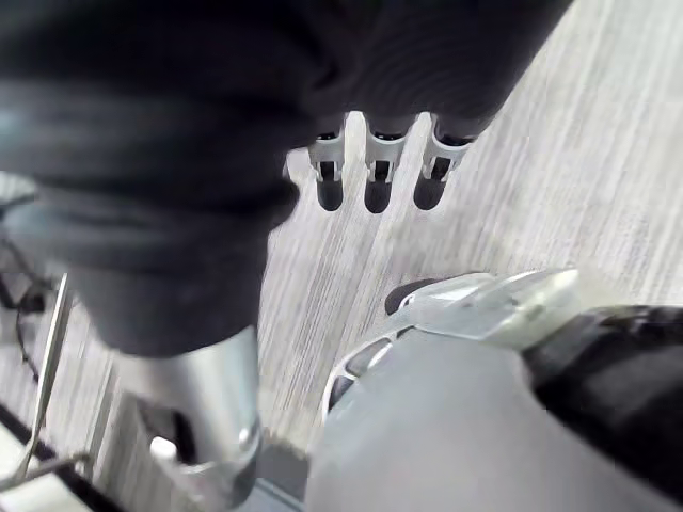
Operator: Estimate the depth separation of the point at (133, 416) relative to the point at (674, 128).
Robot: About 29.7cm
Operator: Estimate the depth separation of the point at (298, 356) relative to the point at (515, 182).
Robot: About 10.5cm
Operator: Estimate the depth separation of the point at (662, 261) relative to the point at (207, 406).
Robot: About 42.2cm
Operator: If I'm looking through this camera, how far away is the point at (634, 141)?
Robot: About 50.8cm
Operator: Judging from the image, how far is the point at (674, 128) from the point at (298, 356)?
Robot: About 75.1cm
